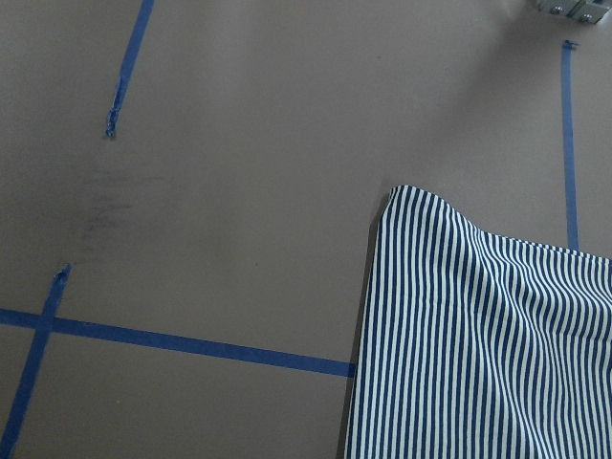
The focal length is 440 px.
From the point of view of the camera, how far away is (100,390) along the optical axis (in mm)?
298

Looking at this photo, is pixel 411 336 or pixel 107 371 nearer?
pixel 107 371

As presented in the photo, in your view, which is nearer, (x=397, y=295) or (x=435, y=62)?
(x=397, y=295)

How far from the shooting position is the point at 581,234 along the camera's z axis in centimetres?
38.3

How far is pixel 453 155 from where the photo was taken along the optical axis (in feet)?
1.272

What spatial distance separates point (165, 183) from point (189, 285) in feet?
0.272

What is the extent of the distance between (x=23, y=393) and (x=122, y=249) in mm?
113

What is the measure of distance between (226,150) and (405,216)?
0.155m

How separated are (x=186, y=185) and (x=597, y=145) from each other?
1.219 feet

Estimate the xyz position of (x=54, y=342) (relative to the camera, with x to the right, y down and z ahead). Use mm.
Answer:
(-172, 75, 302)

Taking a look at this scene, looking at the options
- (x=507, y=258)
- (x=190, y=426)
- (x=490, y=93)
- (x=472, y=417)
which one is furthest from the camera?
(x=490, y=93)

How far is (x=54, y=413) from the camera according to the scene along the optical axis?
29.0cm

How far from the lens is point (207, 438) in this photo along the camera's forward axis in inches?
11.75

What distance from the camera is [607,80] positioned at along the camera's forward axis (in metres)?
0.436

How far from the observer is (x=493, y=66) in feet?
1.383

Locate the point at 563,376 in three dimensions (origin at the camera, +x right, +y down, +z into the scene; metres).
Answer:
(0.199, 0.111, 0.343)

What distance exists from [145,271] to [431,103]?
28.1 centimetres

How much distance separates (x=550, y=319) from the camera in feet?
1.159

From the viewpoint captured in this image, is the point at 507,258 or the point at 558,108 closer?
the point at 507,258

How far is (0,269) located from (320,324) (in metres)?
0.230

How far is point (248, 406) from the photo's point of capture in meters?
0.308

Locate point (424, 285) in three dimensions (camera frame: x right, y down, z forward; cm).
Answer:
(9.2, 4.2, 34.7)

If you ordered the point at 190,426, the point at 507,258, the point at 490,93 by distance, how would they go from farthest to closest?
the point at 490,93
the point at 507,258
the point at 190,426
